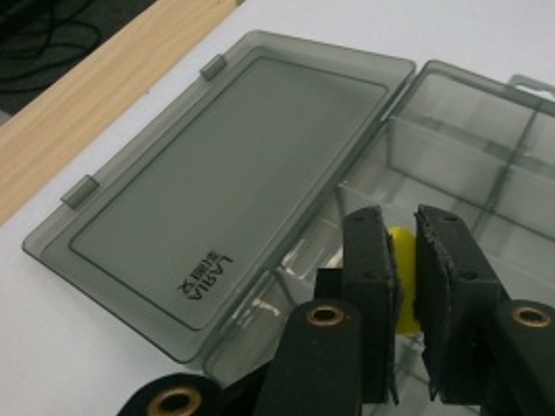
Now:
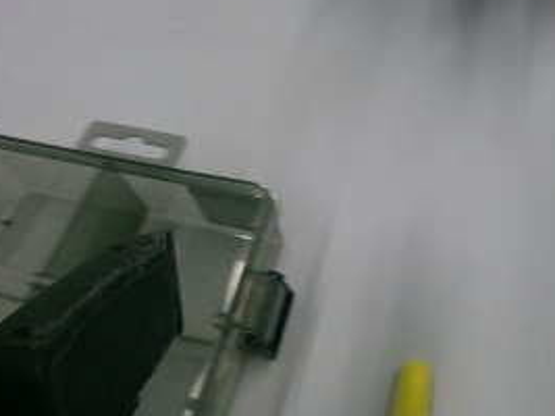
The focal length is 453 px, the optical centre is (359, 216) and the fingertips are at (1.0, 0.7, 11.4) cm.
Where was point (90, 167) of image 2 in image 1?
[518, 104]
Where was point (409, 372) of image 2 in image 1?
out of view
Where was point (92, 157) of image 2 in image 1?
[531, 97]
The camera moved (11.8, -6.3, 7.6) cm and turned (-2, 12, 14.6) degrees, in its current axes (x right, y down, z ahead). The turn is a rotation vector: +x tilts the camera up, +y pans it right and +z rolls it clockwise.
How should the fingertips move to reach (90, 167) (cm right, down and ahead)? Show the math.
Match in image 1: (518, 104)
Lens distortion: small
Corrected for the turn = (518, 104) rotated by (2, -12, -14.6) degrees = (386, 69)
Disparity in x = 386 - 90 = 296 px
Pixels from centre = 386 - 359 = 27 px
Depth = (focal length × move right - pixels from centre × move ahead) / disparity = (453 × 11.8 - 27 × 7.6) / 296 = (5345.4 - 205.2) / 296 = 5140.2 / 296 = 17.4 cm
Right of the camera = (x - centre x) × depth / focal length = (90 - 359) × 17.4 / 453 = -10.3 cm
Down from the camera = (y - centre y) × depth / focal length = (167 - 216) × 17.4 / 453 = -1.9 cm
Offset = (right, down, depth) - fingertips = (-10.3, -1.9, 17.4) - (1.0, 0.7, 11.4) = (-11.3, -2.6, 6.0) cm
Between the fingers? no
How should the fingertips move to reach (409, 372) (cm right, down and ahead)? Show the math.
Match in image 1: out of view, so can't triangulate
Depth ≈ 16.3 cm
Right of the camera = (x - centre x) × depth / focal length = (409 - 359) × 16.3 / 453 = 1.8 cm
Down from the camera = (y - centre y) × depth / focal length = (372 - 216) × 16.3 / 453 = 5.6 cm
Offset = (right, down, depth) - fingertips = (1.8, 5.6, 16.3) - (1.0, 0.7, 11.4) = (0.8, 4.9, 4.9) cm
Between the fingers? no
